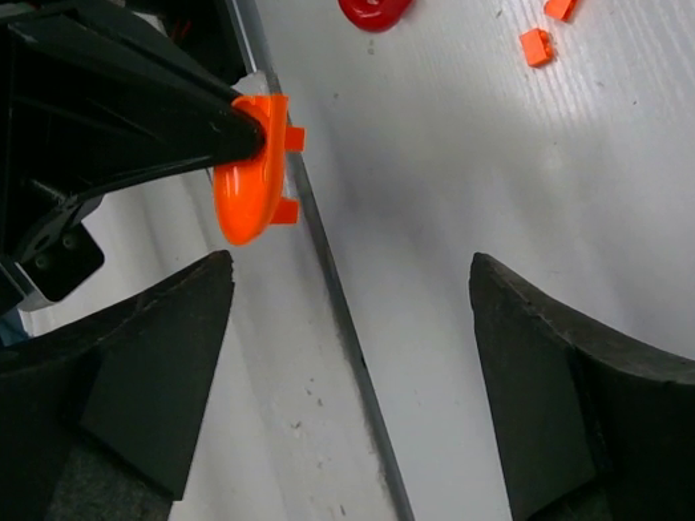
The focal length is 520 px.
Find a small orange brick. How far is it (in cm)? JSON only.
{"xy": [536, 43], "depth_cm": 25.1}
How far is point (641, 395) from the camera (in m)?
0.06
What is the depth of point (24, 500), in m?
0.07
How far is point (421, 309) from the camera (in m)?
0.32
